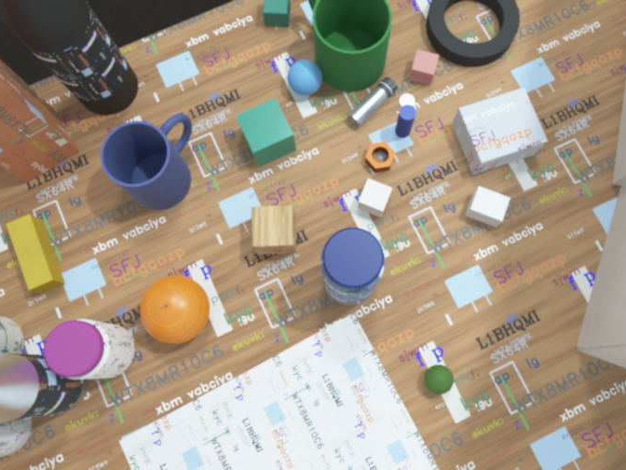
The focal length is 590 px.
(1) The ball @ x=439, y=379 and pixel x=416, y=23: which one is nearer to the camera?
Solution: ball @ x=439, y=379
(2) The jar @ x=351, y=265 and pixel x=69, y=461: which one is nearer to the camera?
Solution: jar @ x=351, y=265
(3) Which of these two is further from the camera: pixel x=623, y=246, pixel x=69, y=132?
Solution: pixel x=69, y=132
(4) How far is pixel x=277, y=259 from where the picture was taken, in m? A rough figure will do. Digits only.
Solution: 0.70
